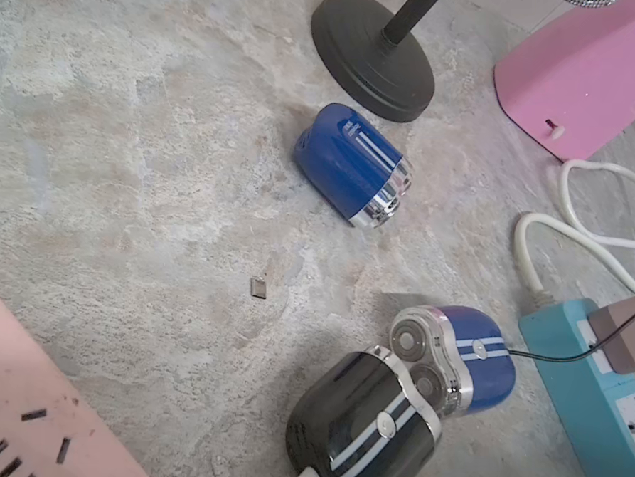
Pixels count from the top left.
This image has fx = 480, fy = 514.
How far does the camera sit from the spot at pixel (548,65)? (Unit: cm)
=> 50.3 centimeters
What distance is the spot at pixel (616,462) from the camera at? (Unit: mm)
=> 319 millimeters
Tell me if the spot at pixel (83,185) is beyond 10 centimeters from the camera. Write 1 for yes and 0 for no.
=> 1
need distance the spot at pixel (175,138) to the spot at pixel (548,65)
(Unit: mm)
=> 384 millimeters
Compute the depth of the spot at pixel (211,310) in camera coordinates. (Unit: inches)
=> 8.7 inches
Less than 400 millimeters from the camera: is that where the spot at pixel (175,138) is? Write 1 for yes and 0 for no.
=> 1
